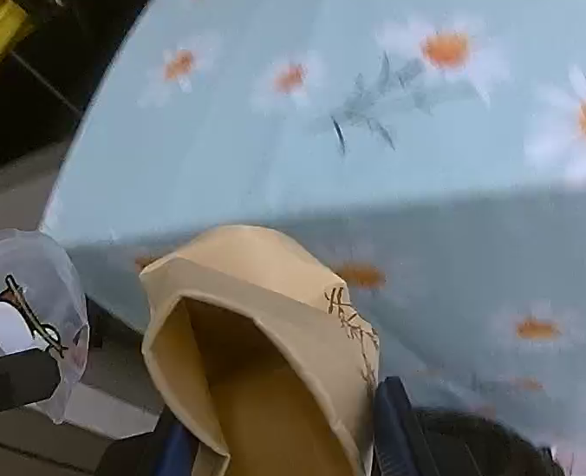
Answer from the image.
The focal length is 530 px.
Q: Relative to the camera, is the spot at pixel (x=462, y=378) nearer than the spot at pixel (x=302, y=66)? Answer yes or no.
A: no
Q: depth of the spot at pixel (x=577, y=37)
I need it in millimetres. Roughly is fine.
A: 162
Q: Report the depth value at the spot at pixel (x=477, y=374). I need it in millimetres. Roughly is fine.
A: 295
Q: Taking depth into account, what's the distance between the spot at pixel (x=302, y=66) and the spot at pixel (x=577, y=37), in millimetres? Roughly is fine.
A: 122
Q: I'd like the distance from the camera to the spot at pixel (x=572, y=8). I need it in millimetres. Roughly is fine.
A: 169
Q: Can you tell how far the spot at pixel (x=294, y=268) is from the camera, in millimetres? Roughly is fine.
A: 124
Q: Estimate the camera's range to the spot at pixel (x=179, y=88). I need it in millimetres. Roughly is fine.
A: 287
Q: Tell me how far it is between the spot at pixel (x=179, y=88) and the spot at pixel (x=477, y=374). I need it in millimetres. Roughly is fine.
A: 239
